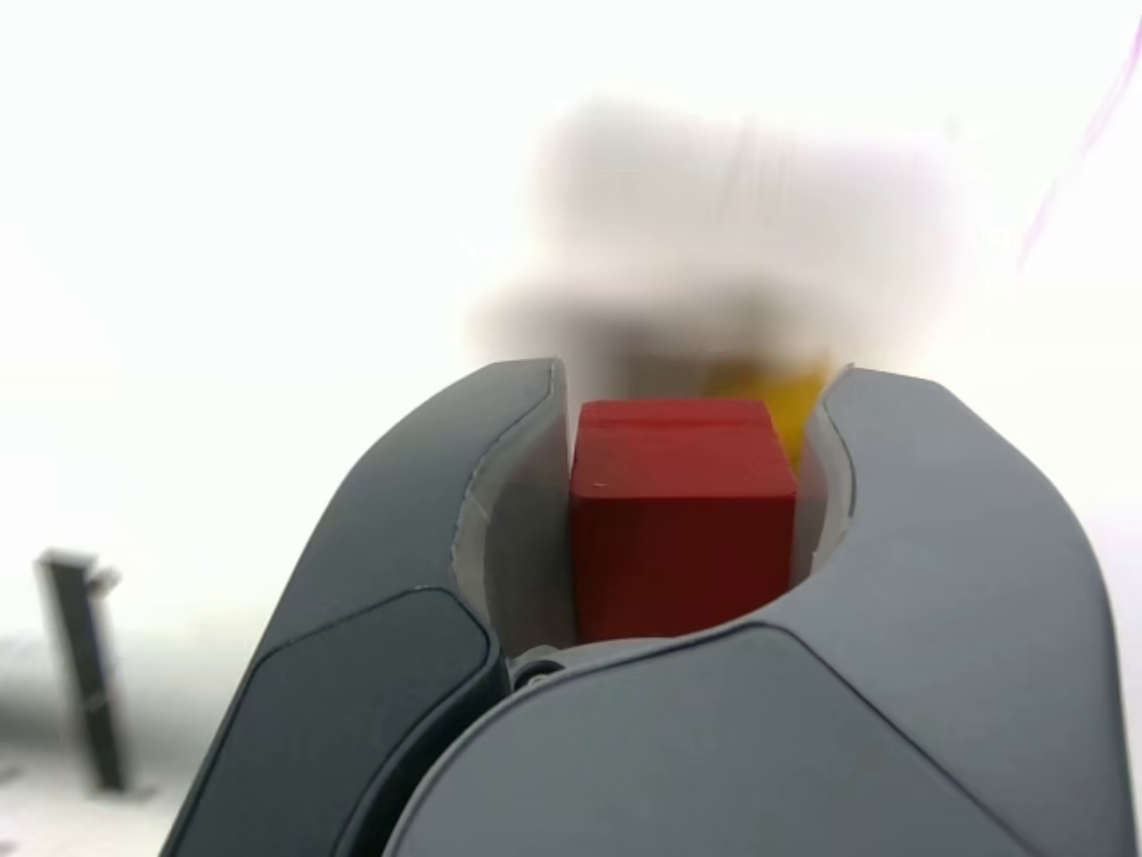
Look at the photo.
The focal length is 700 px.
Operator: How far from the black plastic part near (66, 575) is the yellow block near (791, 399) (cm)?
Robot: 28.0 cm
